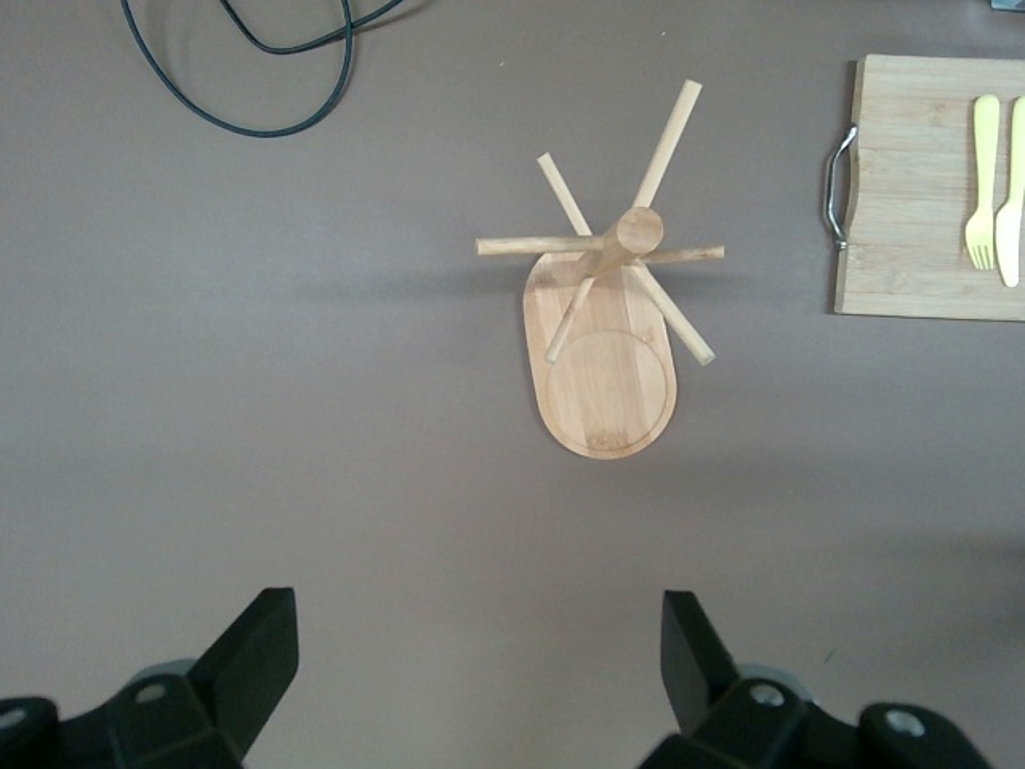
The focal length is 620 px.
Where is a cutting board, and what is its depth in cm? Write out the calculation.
Position in the image: (905, 265)
Endpoints: (929, 315), (940, 58)
Span in pixels = √((940 − 929)² + (315 − 58)²) = 257 px
Physical span ≈ 23.7 cm
Distance = focal length × physical span ÷ span in pixels = 620 × 23.7 ÷ 257 = 57.2 cm
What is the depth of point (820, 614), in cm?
64.7
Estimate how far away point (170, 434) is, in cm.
62.5
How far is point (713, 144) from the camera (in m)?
0.596
